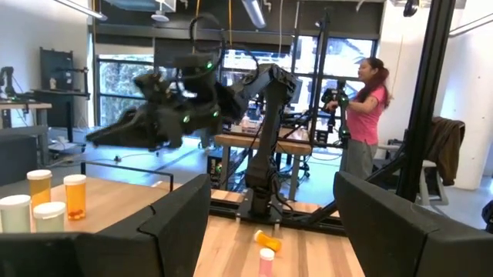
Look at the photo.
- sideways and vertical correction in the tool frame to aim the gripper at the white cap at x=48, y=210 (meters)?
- You'd move 0.220 m left and 0.101 m down.
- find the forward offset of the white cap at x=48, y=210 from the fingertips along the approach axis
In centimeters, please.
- About 12.0 cm.
